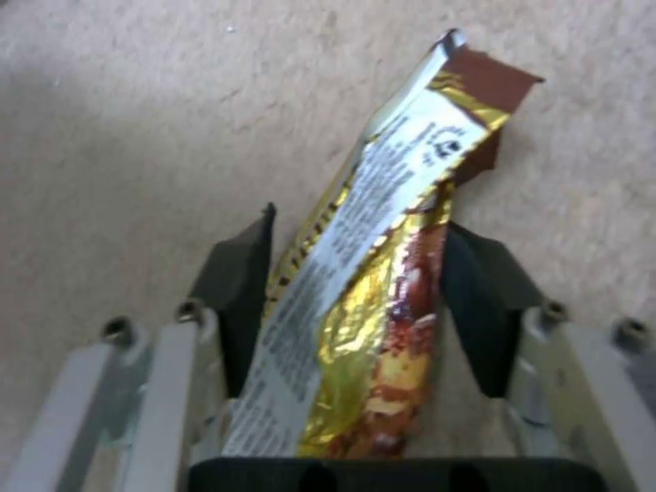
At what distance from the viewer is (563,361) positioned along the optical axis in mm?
71

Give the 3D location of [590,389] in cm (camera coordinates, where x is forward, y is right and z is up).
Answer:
(6.2, 4.9, -2.0)

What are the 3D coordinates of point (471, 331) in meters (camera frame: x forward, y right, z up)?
(0.099, 0.042, -0.019)

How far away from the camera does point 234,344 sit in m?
0.087

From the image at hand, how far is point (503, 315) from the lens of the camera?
0.084 meters

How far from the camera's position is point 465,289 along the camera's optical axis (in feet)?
0.336

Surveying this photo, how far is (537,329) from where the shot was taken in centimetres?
7.9

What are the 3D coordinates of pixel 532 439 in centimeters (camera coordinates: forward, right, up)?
(8.3, 5.1, -3.7)

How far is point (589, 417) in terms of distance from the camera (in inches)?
2.44

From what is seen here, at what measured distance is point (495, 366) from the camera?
88 millimetres

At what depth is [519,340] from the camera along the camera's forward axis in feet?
0.274

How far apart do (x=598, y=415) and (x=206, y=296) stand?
0.086m

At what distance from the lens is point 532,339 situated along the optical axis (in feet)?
0.259
